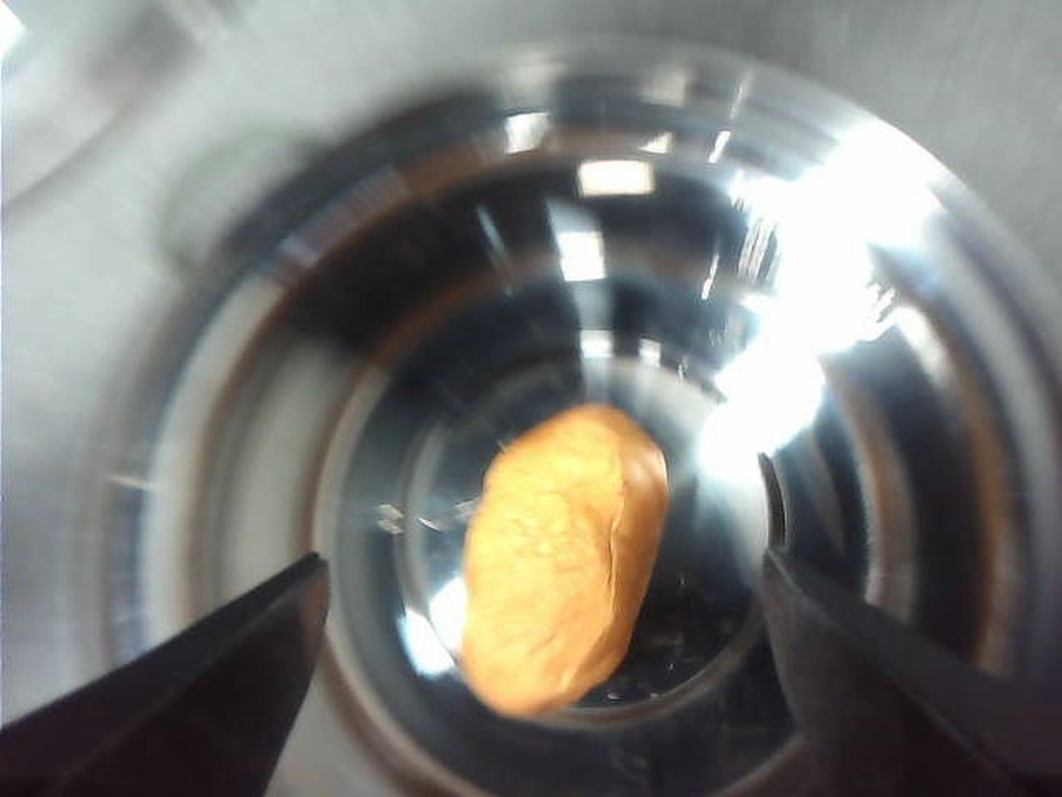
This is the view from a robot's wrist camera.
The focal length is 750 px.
Q1. will need to grip the potato, how wide is it
A1. 5.1 centimetres

Q2. Figure out the length of the potato.
A2. 8.5 centimetres

Q3. Checking: how far is the potato from my camera right now?
A3. 19.3 centimetres

